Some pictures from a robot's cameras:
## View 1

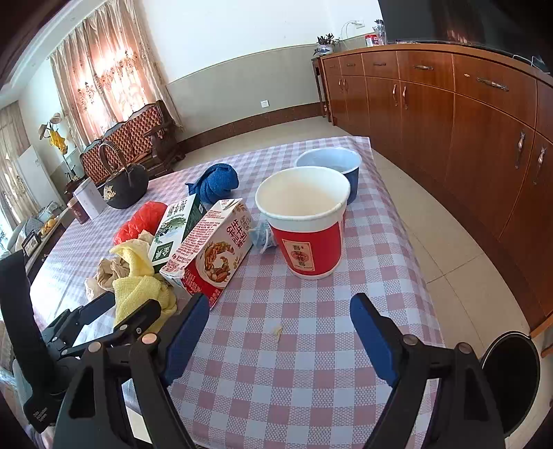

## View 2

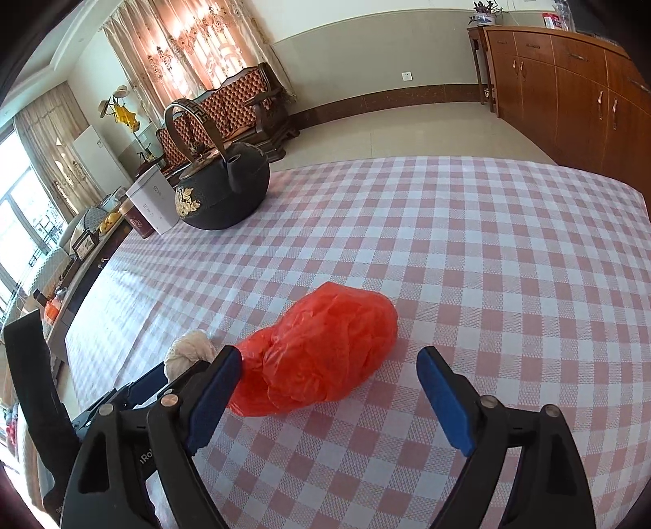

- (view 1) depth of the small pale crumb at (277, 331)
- Roughly 15.9 cm
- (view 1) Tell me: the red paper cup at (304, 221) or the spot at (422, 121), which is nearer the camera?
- The red paper cup at (304, 221)
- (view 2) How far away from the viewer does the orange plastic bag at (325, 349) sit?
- Roughly 10.5 cm
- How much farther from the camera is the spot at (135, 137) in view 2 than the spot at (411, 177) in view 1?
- 114.7 cm
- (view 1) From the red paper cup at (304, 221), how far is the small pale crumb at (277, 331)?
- Roughly 9.1 cm
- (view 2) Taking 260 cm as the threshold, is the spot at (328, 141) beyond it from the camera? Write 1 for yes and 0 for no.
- 0
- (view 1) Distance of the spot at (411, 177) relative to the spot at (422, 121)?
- Roughly 35.9 cm
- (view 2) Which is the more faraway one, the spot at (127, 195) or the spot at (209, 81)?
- The spot at (209, 81)
